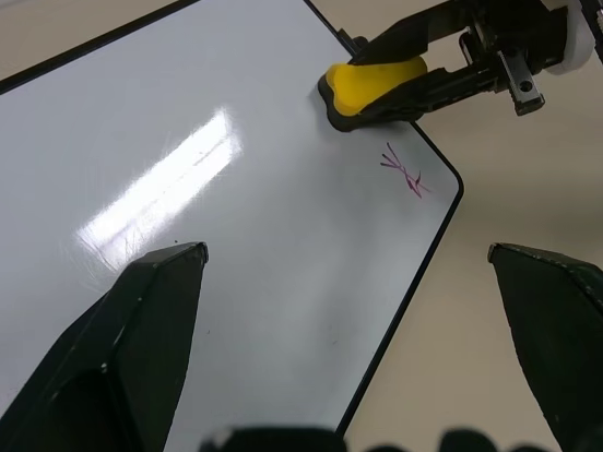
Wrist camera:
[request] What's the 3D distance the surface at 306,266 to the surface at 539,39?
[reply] Approximately 6.3 inches
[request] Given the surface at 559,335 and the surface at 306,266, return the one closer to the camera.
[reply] The surface at 559,335
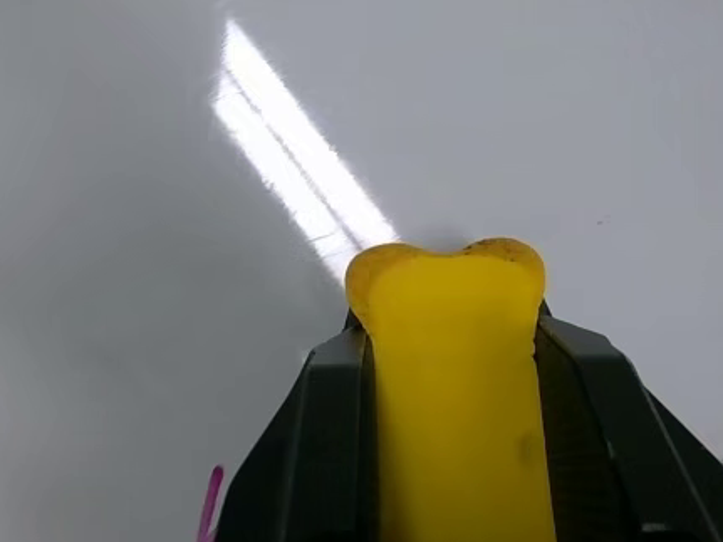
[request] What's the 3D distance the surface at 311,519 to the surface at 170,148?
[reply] Approximately 3.3 inches
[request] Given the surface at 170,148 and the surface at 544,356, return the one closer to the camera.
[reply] The surface at 544,356
